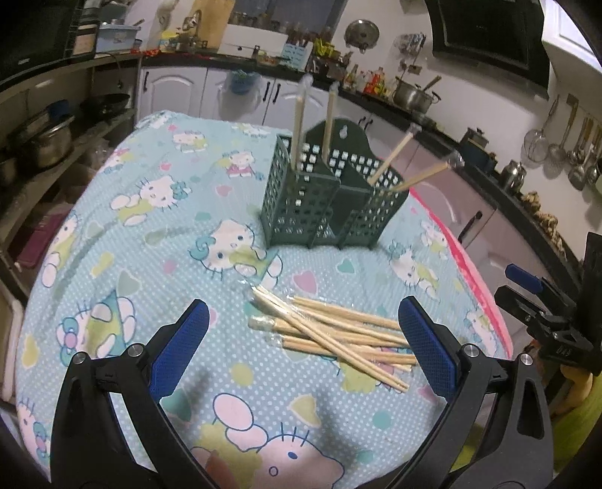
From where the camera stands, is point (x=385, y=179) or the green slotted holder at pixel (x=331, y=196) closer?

The green slotted holder at pixel (x=331, y=196).

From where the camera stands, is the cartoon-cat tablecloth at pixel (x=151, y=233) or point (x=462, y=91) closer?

The cartoon-cat tablecloth at pixel (x=151, y=233).

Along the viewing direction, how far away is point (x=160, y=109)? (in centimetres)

105.3 centimetres.

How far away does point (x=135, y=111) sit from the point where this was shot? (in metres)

0.966 metres.

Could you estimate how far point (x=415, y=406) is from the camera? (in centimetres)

17.6 centimetres.

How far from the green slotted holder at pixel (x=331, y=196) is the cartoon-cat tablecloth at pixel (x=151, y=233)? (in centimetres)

22.2 centimetres.

